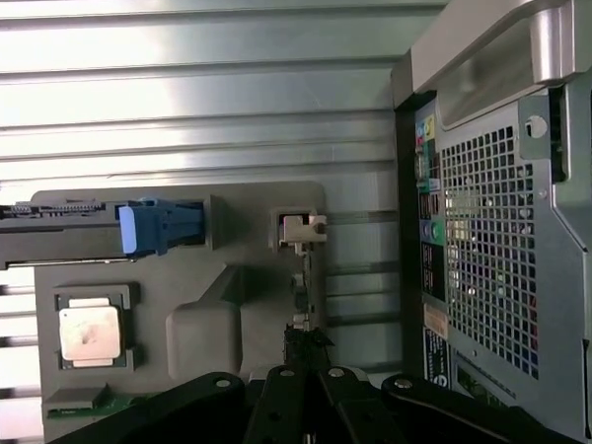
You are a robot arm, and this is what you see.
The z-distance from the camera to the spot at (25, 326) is 29 cm.
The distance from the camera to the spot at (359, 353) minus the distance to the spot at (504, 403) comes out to 11 cm.
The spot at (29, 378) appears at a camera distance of 29 cm.
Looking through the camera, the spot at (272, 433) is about 8 cm away.
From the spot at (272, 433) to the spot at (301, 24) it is 29 cm.
